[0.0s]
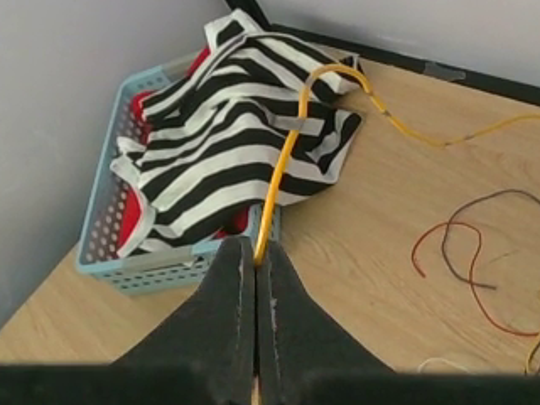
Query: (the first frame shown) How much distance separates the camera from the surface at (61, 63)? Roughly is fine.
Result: Approx. 82 cm
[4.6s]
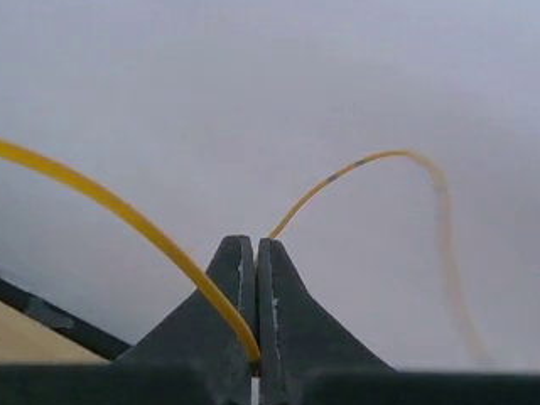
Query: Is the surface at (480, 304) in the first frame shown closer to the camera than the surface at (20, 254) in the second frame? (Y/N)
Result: Y
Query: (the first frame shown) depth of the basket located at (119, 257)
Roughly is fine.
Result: Approx. 72 cm
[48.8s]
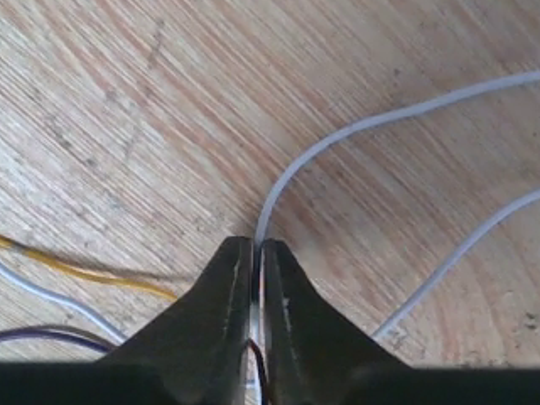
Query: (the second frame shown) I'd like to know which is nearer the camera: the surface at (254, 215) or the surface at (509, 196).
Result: The surface at (509, 196)
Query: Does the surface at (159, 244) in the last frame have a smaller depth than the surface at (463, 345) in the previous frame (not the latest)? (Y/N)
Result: Y
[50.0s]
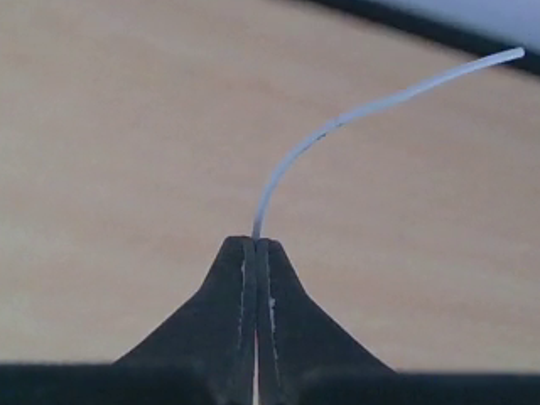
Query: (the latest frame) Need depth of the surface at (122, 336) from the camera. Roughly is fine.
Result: Approx. 41 cm
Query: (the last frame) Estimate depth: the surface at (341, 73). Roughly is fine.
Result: Approx. 48 cm
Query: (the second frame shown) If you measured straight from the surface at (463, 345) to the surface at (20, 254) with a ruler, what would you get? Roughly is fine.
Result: Approx. 45 cm
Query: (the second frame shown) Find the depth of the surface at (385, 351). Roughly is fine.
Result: Approx. 54 cm
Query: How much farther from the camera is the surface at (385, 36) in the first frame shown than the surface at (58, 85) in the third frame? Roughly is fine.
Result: 68 cm
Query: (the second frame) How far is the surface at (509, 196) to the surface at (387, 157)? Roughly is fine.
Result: Approx. 8 cm
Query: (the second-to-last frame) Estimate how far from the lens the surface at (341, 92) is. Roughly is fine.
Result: Approx. 14 cm
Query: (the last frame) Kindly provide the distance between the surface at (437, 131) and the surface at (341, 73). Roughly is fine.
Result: Approx. 8 cm
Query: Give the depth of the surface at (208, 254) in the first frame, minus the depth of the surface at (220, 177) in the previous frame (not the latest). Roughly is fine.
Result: 50 cm
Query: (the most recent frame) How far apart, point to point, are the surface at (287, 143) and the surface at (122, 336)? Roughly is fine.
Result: Approx. 17 cm
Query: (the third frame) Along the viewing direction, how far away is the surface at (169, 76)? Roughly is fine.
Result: Approx. 14 cm
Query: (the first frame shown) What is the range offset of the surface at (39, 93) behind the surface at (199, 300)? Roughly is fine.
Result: Approx. 71 cm
